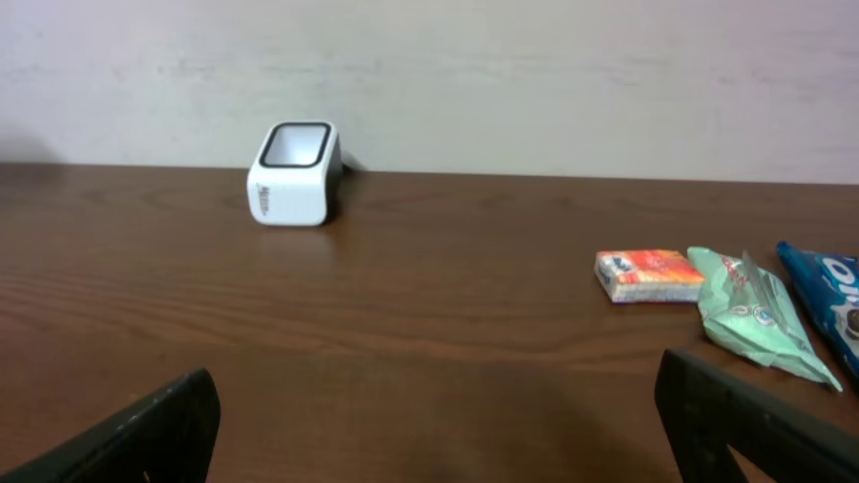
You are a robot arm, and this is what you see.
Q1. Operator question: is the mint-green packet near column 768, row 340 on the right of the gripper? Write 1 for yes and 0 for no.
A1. 1

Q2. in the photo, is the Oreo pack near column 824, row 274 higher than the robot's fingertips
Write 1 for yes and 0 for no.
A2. 1

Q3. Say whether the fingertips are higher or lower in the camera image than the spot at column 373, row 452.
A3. Higher

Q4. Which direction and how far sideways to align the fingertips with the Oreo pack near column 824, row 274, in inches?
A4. Right 12.5 inches

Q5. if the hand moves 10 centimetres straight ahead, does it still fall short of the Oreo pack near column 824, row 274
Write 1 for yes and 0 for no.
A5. 1

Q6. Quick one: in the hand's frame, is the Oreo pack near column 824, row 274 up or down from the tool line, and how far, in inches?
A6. Down 3.8 inches

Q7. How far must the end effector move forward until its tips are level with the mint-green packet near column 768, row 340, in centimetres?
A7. 17.4 centimetres

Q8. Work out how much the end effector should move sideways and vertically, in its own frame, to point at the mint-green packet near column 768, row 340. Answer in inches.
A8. Right 9.3 inches, down 4.6 inches

